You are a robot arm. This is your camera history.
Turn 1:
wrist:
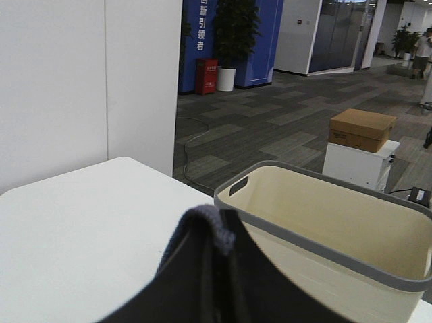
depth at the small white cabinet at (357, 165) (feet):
7
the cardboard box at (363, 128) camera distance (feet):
6
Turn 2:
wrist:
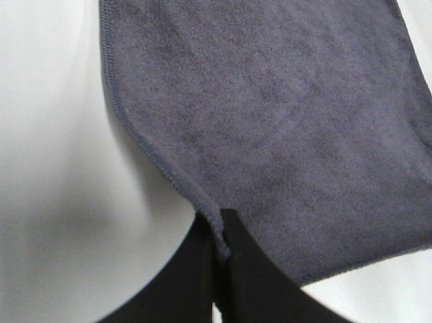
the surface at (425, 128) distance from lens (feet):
1
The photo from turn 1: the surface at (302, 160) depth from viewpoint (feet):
11
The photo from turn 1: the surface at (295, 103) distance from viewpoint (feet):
18
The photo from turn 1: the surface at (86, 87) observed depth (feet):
4
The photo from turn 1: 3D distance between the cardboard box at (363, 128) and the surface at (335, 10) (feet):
20
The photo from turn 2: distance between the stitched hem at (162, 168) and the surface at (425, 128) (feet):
1
